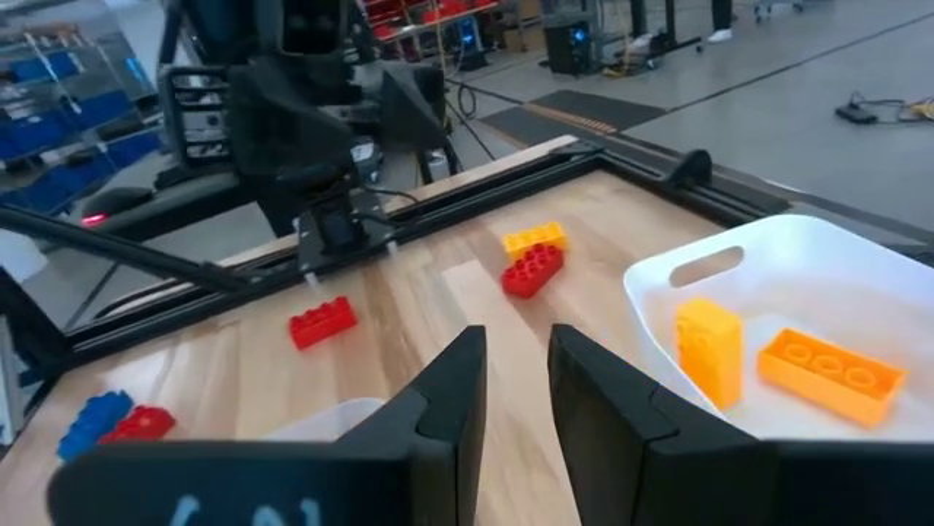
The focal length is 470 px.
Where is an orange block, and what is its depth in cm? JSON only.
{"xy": [844, 380], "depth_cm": 26.5}
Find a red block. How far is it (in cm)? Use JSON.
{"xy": [533, 269], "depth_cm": 45.2}
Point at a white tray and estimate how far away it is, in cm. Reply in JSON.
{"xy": [815, 282], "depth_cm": 31.4}
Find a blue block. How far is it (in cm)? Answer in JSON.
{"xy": [108, 408], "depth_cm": 43.0}
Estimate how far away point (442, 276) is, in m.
0.522
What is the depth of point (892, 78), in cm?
282.8
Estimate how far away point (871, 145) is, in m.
2.222
